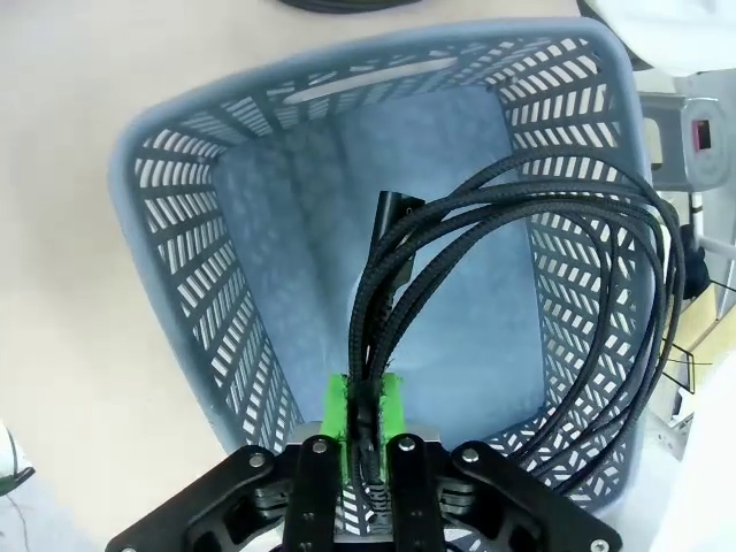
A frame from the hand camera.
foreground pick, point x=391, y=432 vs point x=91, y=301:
point x=391, y=432
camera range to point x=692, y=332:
50.5 inches
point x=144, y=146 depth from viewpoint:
5.3 inches
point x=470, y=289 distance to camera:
11.7 inches
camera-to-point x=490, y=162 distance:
10.7 inches
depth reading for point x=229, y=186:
9.8 inches
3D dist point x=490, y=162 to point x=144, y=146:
8.7 inches
